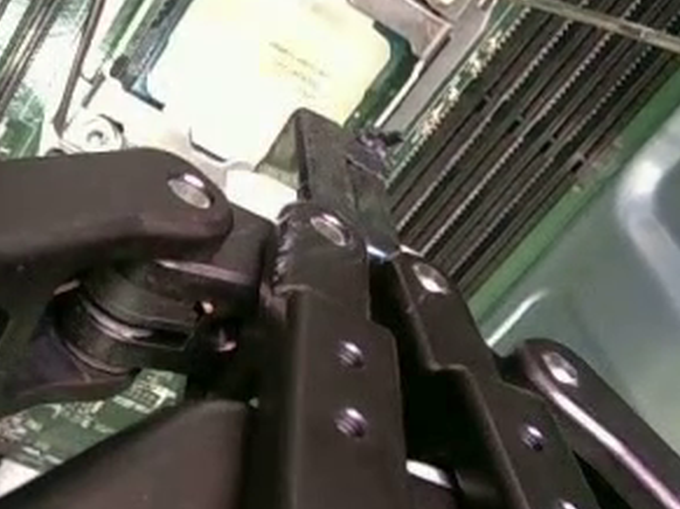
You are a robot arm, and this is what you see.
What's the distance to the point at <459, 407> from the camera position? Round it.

4 inches

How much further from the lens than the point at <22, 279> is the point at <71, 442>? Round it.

7 inches

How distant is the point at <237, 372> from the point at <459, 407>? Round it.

1 inch

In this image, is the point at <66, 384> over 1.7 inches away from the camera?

yep

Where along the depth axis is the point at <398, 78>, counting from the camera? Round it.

8 inches

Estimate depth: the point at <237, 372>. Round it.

4 inches

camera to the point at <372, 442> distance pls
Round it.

3 inches

